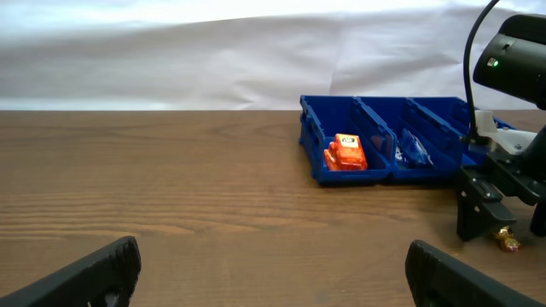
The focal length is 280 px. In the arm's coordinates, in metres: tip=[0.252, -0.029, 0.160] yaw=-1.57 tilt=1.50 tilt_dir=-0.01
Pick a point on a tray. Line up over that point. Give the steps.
Tray: at (342, 174)
Spot straight below the gripper: below the picture
Offset right in the picture ≈ 0.095 m
Offset up in the picture ≈ 0.253 m
Picture right, in the arm's axes = (cos(yaw), sin(yaw)) = (cos(-1.57), sin(-1.57)) = (0.001, -1.000)
Picture up, in the arm's axes = (-sin(yaw), cos(yaw)) = (1.000, 0.001)
Move = offset right × picture right + offset up × picture up = 0.095 × (0.001, -1.000) + 0.253 × (1.000, 0.001) = (0.253, -0.095) m
Goal = tip + move = (0.252, -0.029) + (0.253, -0.095) = (0.505, -0.124) m
Distance to move = √(0.253² + (-0.095)²) = 0.270 m
Lined up already (within 0.02 m)? 0.270 ≥ 0.02, so no
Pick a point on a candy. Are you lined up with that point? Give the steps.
Candy: at (509, 241)
Spot straight below the gripper: below the picture
Offset right in the picture ≈ 0.277 m
Offset up in the picture ≈ 0.172 m
Picture right, in the arm's axes = (cos(yaw), sin(yaw)) = (cos(-1.57), sin(-1.57)) = (0.001, -1.000)
Picture up, in the arm's axes = (-sin(yaw), cos(yaw)) = (1.000, 0.001)
Move = offset right × picture right + offset up × picture up = 0.277 × (0.001, -1.000) + 0.172 × (1.000, 0.001) = (0.172, -0.277) m
Goal = tip + move = (0.252, -0.029) + (0.172, -0.277) = (0.424, -0.306) m
Distance to move = √(0.172² + (-0.277)²) = 0.326 m
Lined up (within 0.02 m)? 0.326 ≥ 0.02, so no
